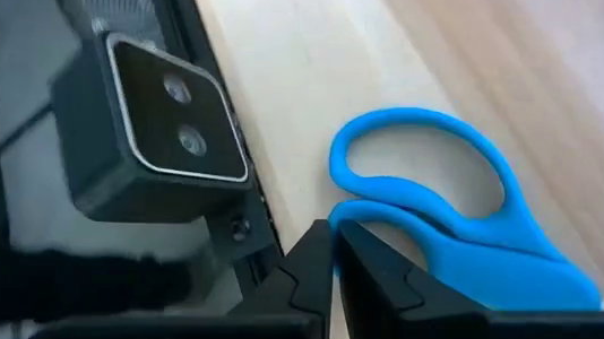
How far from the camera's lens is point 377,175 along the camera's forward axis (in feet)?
0.37

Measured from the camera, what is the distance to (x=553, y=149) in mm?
95

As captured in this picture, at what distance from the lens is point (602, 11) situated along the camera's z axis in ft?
0.31

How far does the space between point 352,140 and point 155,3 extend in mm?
119

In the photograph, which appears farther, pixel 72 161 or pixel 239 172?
pixel 239 172

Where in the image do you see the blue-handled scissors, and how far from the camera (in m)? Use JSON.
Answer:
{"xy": [457, 231], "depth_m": 0.098}

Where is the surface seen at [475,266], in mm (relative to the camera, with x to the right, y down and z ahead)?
(46, 25, 95)

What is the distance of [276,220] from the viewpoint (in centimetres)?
12.7

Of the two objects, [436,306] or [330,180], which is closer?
[436,306]

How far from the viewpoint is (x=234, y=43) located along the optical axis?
0.15 m

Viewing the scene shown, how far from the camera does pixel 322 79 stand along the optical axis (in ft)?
0.42

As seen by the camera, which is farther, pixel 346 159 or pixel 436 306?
pixel 346 159

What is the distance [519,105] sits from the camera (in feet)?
0.33

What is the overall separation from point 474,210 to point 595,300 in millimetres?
33

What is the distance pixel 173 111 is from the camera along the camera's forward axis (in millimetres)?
104

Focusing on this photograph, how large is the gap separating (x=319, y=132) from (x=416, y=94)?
0.03 metres

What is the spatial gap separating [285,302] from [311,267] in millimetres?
15

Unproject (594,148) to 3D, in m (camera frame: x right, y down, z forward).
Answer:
(0.074, -0.005, 0.092)
